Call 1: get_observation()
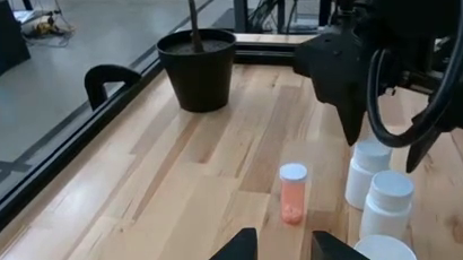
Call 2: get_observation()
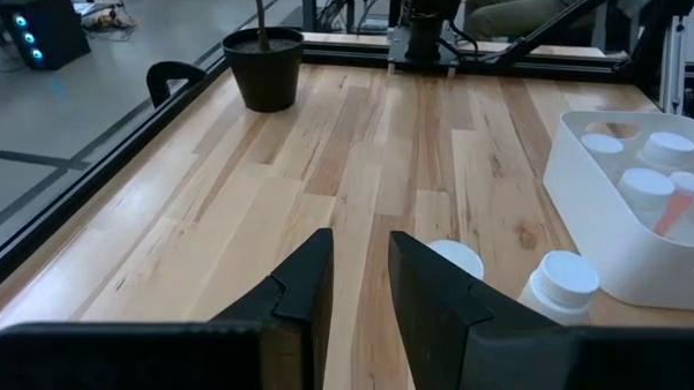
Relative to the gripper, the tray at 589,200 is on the right.
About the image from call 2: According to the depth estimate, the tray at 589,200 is 33.3 cm from the camera.
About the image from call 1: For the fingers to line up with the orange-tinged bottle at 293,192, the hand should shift 2.5 cm right.
